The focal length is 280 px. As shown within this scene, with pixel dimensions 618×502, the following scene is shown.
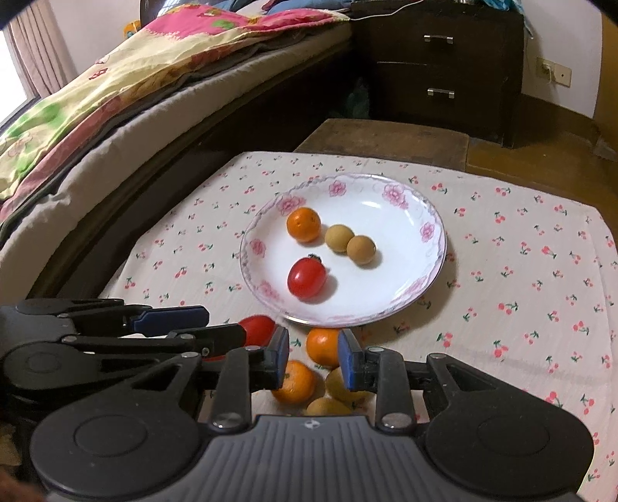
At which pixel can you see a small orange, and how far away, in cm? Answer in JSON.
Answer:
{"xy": [324, 347], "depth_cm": 19.5}

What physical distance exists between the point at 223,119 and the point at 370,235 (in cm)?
35.9

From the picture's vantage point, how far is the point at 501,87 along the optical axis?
0.628m

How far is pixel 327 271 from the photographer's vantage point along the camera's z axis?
0.264 m

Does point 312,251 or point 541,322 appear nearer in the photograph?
point 541,322

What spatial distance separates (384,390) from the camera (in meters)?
0.071

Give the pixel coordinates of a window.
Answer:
(15,78)

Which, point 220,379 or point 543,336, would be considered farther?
point 543,336

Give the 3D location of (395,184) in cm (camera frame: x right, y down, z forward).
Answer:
(8.8, -8.7, 28.4)

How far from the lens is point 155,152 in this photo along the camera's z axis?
0.356 m

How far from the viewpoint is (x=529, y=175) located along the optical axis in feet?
2.234

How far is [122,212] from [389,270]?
1.141ft

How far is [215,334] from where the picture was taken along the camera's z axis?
0.164 metres

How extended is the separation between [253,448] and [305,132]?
2.393ft

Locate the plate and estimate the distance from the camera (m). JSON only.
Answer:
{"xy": [371, 205], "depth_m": 0.300}

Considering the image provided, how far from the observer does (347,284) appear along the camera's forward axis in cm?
25.1

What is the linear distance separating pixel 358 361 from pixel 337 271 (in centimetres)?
16.3

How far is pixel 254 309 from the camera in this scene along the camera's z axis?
0.853ft

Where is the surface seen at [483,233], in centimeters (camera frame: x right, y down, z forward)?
(17.8, -3.6, 25.7)

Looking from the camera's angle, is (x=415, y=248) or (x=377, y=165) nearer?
(x=415, y=248)
